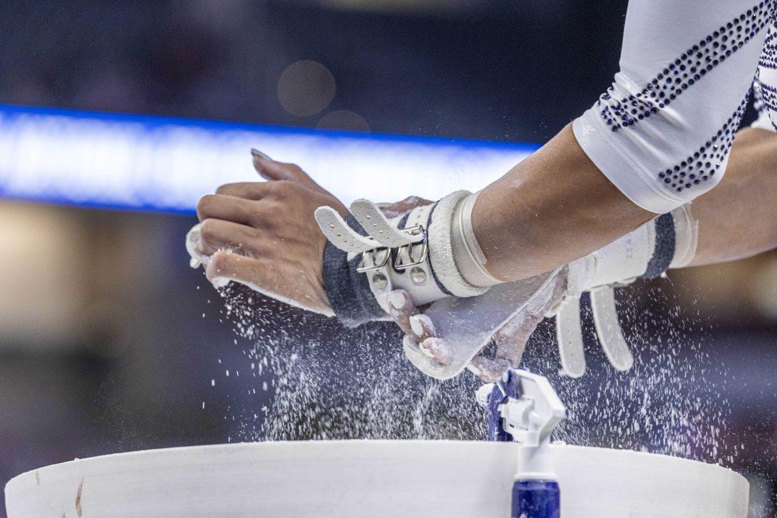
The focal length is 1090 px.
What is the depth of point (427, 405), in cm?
100.3
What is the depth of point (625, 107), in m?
0.60
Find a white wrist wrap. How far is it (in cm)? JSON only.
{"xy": [404, 248], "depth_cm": 71.3}
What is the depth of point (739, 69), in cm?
58.9
